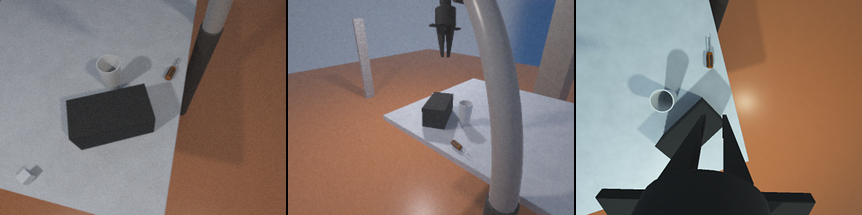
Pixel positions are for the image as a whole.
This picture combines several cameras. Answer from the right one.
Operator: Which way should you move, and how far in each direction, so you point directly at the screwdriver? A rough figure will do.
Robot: Left by 3 cm and up by 4 cm
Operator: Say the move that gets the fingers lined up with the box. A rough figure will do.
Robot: Left by 10 cm and down by 15 cm
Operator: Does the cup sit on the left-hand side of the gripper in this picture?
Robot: Yes
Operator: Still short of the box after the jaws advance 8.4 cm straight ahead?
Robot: Yes
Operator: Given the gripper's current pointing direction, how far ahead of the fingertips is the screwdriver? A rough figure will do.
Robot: 34 cm
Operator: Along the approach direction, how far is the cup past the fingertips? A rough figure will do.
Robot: 27 cm
